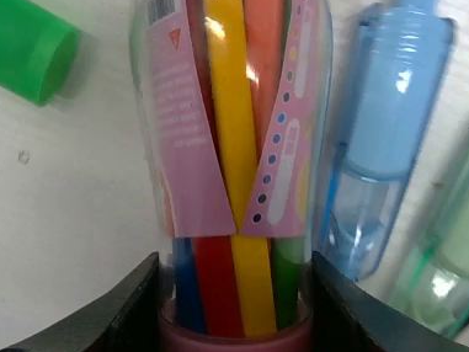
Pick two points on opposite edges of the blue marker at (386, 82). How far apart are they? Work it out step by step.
Real span ≈ 2.5 cm
Edges: (349, 72), (435, 97)
Span in the image = √((435 - 349)² + (97 - 72)²) = 90 px
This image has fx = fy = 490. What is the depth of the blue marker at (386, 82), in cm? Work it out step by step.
Depth = focal length × real span / span in the image = 490 × 2.5 / 90 = 13.6 cm
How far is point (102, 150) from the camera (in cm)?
15.5
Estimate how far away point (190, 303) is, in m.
0.11
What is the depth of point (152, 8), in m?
0.10
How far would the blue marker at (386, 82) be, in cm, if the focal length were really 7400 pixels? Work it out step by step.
Depth = focal length × real span / span in the image = 7400 × 2.5 / 90 = 205.6 cm
